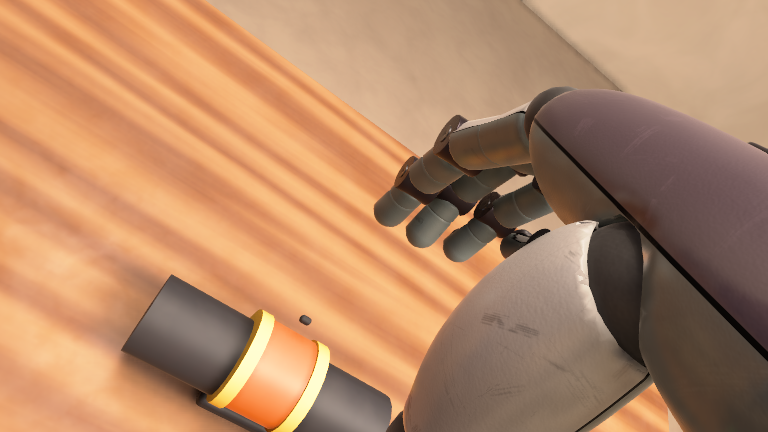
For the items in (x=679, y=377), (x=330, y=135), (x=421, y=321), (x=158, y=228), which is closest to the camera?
(x=679, y=377)

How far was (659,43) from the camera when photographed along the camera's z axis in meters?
2.83

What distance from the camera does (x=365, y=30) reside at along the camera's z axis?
1991 millimetres

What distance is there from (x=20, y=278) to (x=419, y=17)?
6.917 ft

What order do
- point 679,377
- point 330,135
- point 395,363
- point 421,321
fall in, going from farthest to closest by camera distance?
point 330,135, point 421,321, point 395,363, point 679,377

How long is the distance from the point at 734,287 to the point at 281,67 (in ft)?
1.79

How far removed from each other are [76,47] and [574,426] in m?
0.49

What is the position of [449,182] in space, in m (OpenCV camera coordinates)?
(0.024, -0.012, 0.195)

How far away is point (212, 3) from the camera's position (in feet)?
5.34

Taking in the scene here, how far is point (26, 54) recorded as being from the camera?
0.42 meters

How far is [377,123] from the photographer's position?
1.80 m

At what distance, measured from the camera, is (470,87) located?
2215mm

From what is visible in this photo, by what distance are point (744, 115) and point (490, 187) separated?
135.45 inches

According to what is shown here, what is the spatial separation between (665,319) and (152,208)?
41.2 centimetres

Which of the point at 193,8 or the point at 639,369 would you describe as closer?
the point at 639,369

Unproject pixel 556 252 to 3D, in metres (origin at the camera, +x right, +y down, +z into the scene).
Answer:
(0.027, 0.006, 0.084)

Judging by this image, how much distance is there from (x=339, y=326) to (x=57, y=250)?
22.0cm

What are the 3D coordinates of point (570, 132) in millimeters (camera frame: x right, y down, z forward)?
(36, -16, 104)

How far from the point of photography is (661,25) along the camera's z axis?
2756 millimetres

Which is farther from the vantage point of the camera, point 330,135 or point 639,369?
point 330,135

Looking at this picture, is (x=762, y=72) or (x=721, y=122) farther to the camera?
(x=721, y=122)

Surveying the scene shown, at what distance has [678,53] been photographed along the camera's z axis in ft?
9.30

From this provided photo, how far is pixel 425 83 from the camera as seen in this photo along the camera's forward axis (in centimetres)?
205.3
